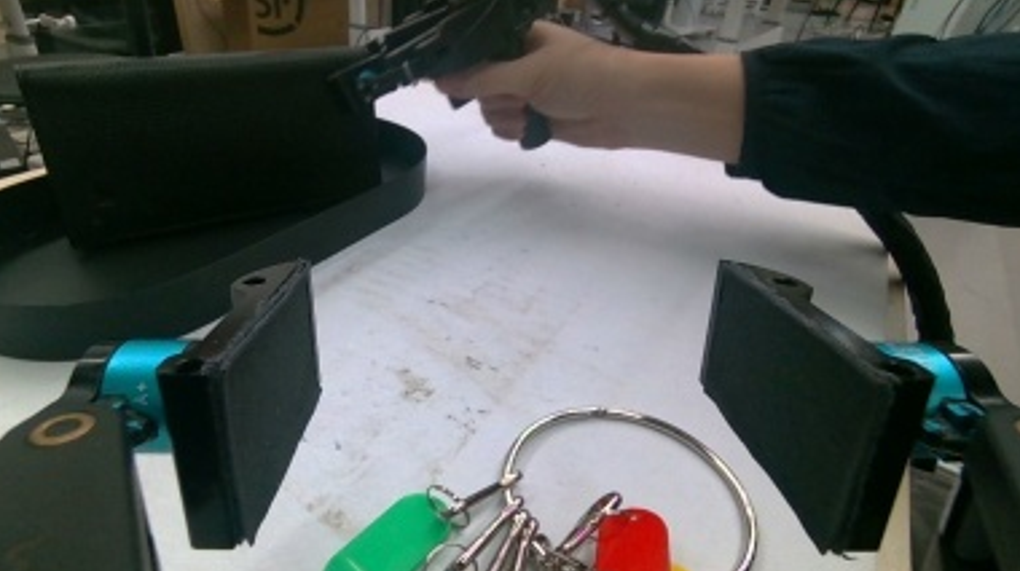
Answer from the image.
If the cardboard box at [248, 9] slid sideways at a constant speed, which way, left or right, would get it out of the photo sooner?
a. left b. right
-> a.
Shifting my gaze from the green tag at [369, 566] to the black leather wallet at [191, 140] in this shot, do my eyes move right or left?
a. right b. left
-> b.
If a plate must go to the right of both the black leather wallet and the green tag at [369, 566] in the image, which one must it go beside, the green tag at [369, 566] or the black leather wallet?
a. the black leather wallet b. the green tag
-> b.
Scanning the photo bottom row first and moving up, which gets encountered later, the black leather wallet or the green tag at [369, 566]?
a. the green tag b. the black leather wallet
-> b.
